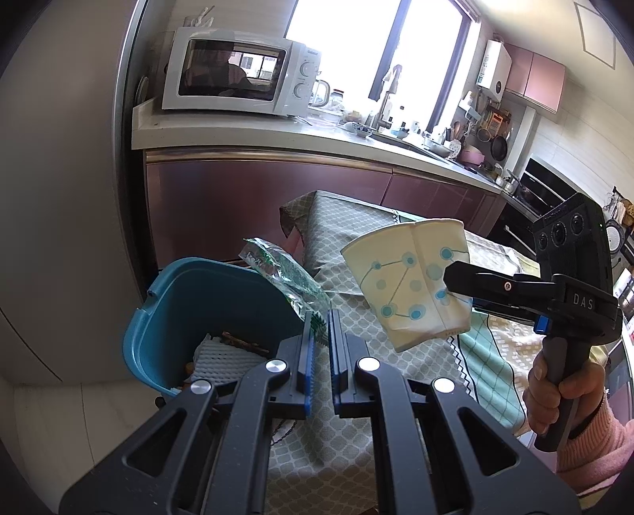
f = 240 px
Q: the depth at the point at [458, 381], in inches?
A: 8.0 in.
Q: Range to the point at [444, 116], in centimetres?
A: That's 158.3 cm.
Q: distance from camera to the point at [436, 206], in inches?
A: 41.5 in.
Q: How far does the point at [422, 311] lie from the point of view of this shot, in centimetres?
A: Around 13.5 cm.
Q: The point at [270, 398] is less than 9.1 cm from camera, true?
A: Yes.
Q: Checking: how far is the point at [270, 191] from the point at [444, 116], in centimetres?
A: 181.6 cm or so.
